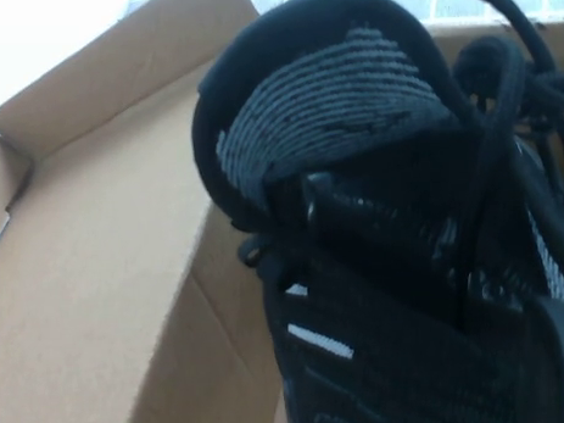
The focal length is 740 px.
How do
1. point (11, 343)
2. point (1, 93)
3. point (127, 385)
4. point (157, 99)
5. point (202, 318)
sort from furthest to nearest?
point (1, 93) → point (157, 99) → point (11, 343) → point (202, 318) → point (127, 385)

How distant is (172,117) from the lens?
36.3 cm

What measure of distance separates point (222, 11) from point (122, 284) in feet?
0.458

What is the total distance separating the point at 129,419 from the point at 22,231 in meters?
0.214

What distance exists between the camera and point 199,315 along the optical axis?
0.281 meters

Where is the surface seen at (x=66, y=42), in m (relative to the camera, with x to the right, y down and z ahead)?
(-0.156, -0.123, 0.545)

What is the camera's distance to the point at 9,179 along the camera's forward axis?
46.0cm

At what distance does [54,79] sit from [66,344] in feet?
0.596

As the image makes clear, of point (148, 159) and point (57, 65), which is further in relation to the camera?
point (57, 65)

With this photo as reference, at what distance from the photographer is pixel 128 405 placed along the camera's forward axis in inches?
9.50

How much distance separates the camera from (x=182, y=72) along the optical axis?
0.384 metres

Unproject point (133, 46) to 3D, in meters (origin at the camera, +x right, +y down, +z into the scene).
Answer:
(-0.076, -0.085, 0.383)

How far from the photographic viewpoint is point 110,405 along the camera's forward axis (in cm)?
24.7

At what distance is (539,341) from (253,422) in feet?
0.854

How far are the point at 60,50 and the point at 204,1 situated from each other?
8.88 inches

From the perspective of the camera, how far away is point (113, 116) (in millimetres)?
425

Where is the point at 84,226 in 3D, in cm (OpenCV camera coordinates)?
(-9.4, 0.7, 35.8)

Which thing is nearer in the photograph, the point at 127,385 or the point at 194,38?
the point at 127,385

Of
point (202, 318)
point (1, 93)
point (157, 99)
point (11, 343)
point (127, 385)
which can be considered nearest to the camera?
point (127, 385)

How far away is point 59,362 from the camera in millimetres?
290

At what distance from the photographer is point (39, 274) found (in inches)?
14.20

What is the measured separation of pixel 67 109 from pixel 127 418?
243 mm
